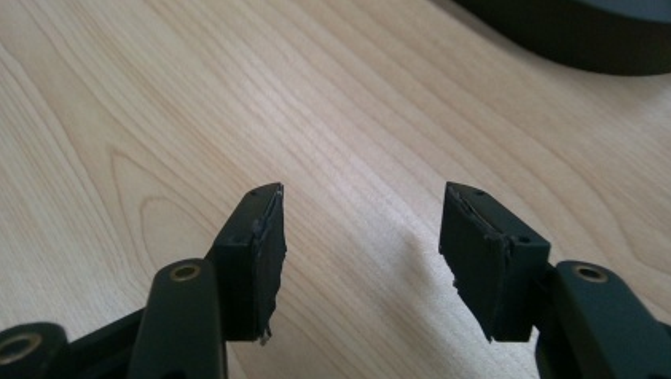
Distance from camera to pixel [464, 137]: does it exceed 10 cm?
yes

From the camera, how far is pixel [439, 174]?
14.0 cm

In terms of distance from the camera, does pixel [126, 142] exceed pixel [429, 287]?
yes

Looking at this photo, what's the depth of pixel [565, 66]?
15.5 cm

what depth is pixel [340, 225] at
13.5 cm

Along the viewing direction, how far away is pixel [413, 279]?
12.7 cm

Q: distance between pixel [429, 287] and pixel [565, 66]?
11.8 cm

